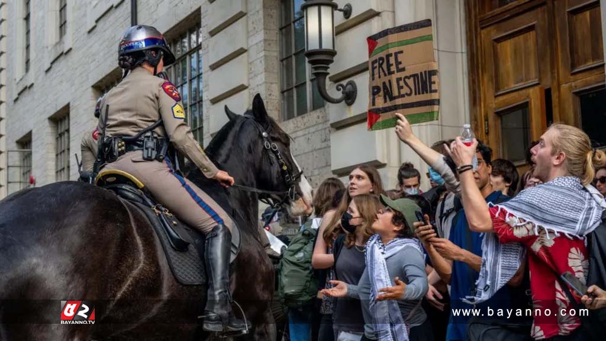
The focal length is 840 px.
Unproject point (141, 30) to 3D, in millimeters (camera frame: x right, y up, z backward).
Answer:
(-1192, 1034, -6234)

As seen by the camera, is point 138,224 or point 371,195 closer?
point 138,224

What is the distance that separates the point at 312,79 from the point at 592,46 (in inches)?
185

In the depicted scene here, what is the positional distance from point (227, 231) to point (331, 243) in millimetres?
1352

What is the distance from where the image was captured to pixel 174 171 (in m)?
6.11

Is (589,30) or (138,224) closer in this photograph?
(138,224)

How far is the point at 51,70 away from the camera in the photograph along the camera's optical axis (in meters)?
23.9

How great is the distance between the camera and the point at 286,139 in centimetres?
754

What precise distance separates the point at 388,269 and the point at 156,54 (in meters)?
2.33

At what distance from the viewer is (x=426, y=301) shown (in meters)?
6.23

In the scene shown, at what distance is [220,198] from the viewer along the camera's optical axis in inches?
265

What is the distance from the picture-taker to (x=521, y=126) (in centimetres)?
895

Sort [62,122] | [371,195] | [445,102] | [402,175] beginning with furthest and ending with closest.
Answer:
[62,122] → [445,102] → [402,175] → [371,195]

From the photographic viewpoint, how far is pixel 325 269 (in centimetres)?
718

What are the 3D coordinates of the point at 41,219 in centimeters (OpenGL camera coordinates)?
(-147, -27, -474)

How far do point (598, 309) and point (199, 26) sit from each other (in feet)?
41.1

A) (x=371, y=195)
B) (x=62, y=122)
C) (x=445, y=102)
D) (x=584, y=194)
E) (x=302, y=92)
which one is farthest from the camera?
(x=62, y=122)

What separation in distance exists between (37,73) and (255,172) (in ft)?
64.0

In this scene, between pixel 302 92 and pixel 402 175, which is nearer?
pixel 402 175

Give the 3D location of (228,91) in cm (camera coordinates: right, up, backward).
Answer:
(-121, 128, -1364)

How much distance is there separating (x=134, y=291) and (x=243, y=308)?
1.37 meters

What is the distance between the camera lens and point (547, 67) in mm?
8602

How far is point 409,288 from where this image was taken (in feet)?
16.9
